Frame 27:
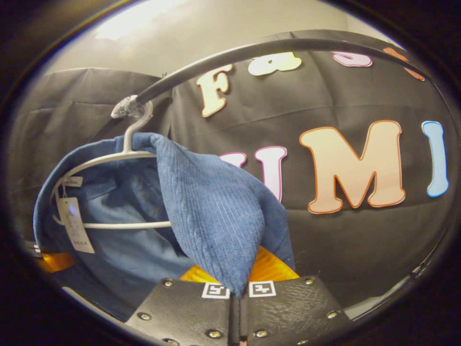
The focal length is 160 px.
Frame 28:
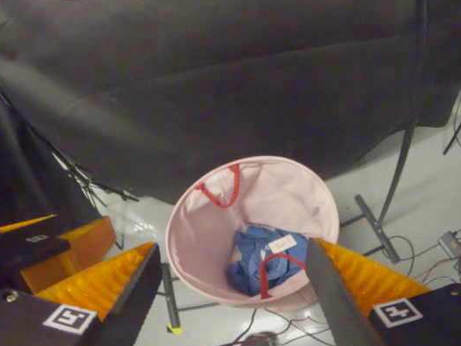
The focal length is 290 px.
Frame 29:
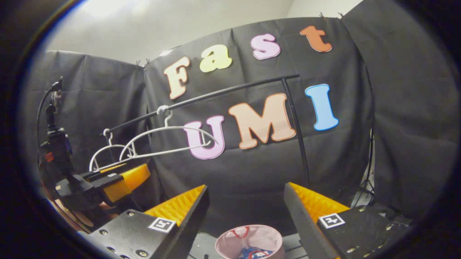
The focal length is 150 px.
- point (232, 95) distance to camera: 88 centimeters
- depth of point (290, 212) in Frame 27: 47 centimeters
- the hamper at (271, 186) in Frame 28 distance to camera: 76 centimeters
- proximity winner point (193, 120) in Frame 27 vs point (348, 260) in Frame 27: point (348, 260) in Frame 27
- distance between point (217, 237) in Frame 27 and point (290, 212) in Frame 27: 44 centimeters
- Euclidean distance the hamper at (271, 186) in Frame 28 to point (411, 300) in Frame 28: 68 centimeters
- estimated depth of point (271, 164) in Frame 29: 82 centimeters
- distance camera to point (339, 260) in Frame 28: 13 centimeters
